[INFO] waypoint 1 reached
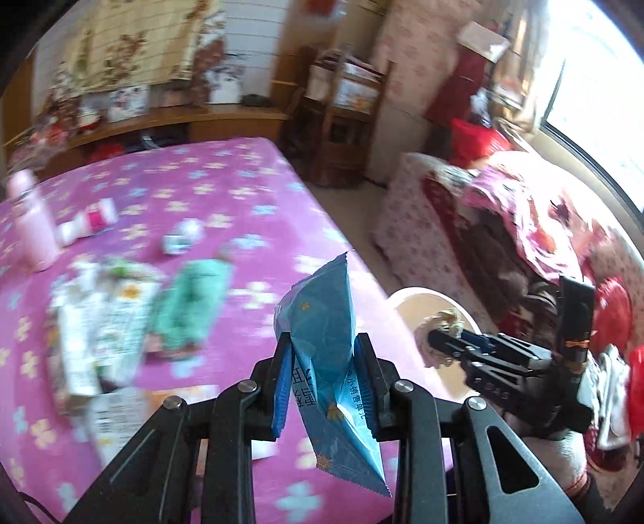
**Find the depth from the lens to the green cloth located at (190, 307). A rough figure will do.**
9 inches

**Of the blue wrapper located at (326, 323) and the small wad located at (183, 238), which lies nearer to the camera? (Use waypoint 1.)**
The blue wrapper

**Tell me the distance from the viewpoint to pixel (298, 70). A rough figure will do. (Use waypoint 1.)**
48 inches

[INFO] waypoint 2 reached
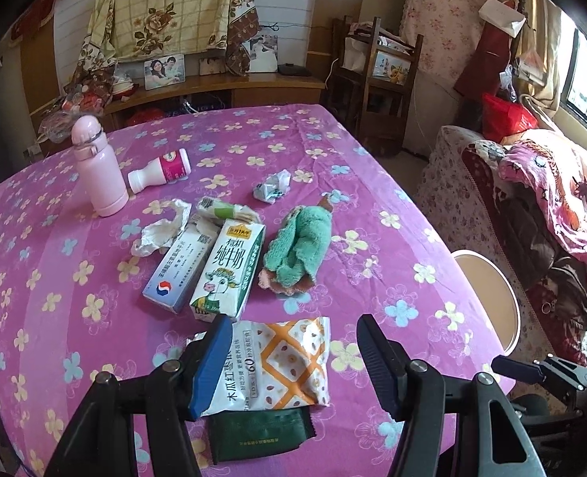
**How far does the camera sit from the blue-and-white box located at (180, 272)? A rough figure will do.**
10 inches

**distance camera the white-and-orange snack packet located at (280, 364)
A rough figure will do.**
8 inches

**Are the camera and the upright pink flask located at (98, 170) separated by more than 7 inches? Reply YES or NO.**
YES

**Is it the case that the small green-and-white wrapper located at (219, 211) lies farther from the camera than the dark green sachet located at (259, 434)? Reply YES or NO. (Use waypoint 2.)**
YES

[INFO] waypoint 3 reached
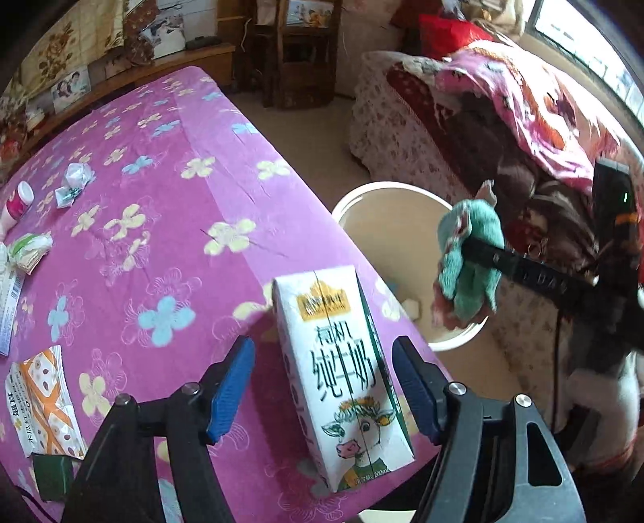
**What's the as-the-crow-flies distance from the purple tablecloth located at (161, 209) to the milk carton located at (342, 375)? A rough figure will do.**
8 inches

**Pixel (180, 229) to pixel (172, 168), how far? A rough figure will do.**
4 inches

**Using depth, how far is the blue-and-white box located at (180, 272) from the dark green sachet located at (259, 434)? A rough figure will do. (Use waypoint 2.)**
7 inches

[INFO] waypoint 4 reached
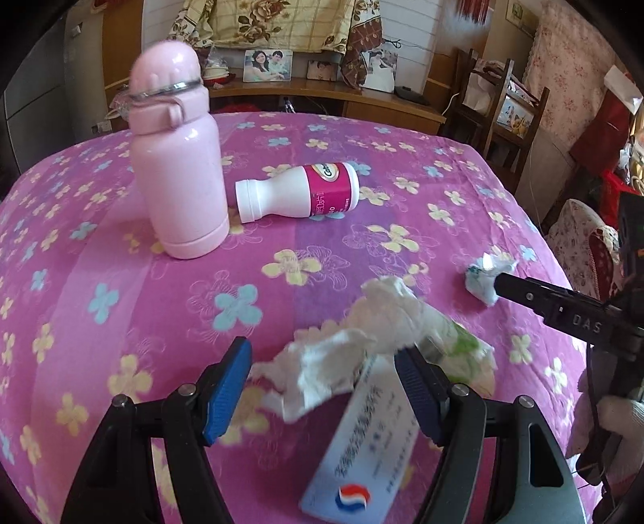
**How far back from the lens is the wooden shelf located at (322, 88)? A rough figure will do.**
37 inches

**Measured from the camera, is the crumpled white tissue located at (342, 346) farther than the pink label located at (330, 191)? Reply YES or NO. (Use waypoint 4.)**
NO

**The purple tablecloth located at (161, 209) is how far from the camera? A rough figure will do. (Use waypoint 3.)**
7 inches

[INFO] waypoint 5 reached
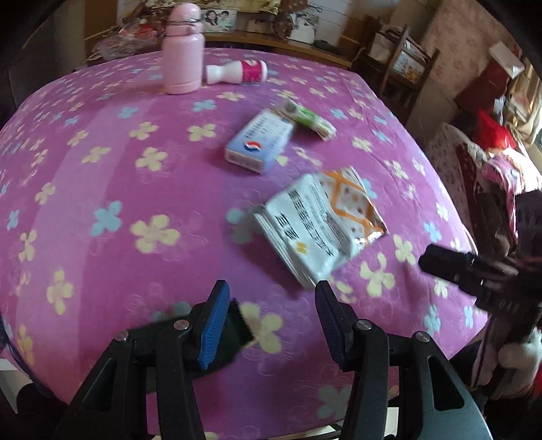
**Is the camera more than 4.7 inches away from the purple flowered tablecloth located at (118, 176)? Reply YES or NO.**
YES

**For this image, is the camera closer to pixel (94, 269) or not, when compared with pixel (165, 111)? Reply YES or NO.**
YES

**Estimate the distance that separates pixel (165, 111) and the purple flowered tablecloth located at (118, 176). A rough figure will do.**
5 inches

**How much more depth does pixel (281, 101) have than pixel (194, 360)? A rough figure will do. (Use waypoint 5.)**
10 inches

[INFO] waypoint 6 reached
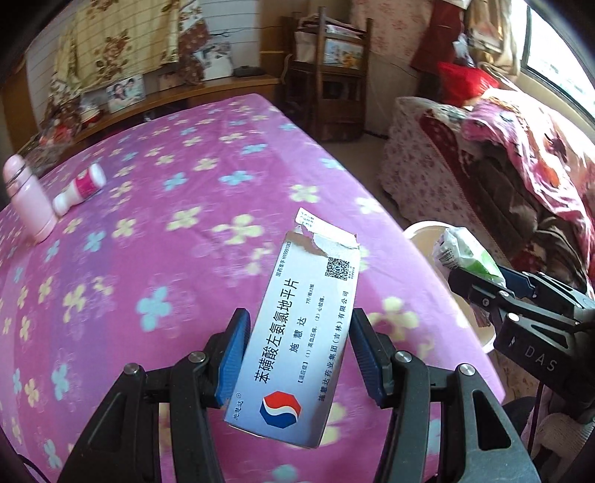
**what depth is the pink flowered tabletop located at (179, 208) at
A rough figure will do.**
10 inches

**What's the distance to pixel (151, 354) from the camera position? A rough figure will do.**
6 inches

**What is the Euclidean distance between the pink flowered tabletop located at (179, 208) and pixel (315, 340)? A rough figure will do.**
9 inches

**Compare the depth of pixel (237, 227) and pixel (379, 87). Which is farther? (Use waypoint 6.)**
Pixel (379, 87)

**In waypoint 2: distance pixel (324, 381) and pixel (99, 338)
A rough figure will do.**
10 inches

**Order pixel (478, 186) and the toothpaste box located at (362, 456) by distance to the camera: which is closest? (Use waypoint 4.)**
The toothpaste box located at (362, 456)

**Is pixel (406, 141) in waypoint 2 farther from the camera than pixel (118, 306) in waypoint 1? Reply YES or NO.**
YES

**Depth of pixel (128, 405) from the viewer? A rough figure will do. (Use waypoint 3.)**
2 inches

